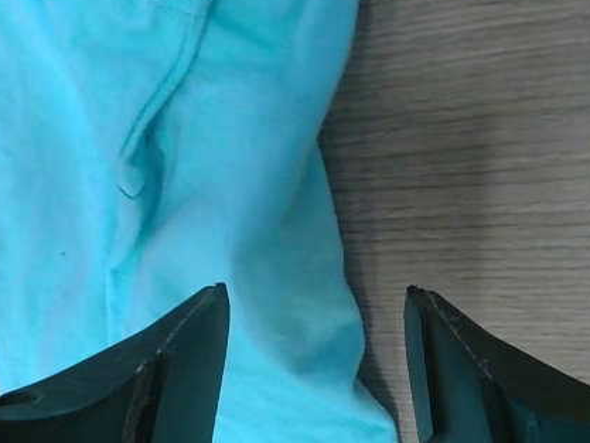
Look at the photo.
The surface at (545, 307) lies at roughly 16.4cm from the camera.
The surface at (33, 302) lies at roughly 22.8cm from the camera.
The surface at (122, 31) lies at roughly 16.5cm from the camera.
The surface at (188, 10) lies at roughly 15.7cm from the camera.
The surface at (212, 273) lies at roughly 16.4cm from the camera.
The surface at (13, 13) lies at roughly 19.0cm from the camera.
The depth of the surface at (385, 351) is 18.7cm.
